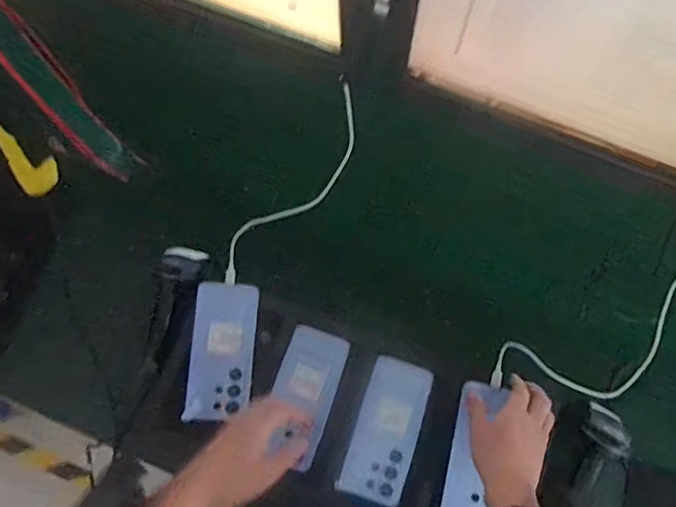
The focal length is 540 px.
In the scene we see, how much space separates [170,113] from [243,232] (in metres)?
0.266

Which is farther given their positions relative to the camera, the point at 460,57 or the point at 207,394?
the point at 207,394

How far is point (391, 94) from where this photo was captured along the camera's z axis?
67.3cm

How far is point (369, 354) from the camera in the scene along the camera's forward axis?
2.281 feet

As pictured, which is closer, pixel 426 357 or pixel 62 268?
pixel 426 357

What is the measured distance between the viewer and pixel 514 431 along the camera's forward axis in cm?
56.6

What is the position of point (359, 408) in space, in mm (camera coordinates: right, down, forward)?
(27, 195, 680)

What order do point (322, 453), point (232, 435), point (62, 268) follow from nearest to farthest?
point (232, 435) → point (322, 453) → point (62, 268)

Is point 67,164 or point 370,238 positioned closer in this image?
point 370,238

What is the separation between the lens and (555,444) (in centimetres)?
68.5

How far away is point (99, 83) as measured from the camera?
2.394 feet

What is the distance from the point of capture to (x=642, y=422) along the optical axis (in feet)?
2.282

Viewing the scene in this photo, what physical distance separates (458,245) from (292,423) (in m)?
0.316

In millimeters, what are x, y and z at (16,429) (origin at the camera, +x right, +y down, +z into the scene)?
(-807, 443, 1375)

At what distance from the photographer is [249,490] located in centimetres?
50.1

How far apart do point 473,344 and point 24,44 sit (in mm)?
648

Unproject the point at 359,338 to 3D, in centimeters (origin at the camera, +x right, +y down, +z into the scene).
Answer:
(2.8, 11.1, 69.8)

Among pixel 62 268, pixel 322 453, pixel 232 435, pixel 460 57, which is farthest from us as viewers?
pixel 62 268

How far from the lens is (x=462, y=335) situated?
2.276 ft

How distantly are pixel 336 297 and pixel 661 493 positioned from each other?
19.18 inches

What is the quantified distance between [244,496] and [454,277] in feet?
1.203

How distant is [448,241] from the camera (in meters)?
0.700

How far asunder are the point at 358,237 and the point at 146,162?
1.211 ft
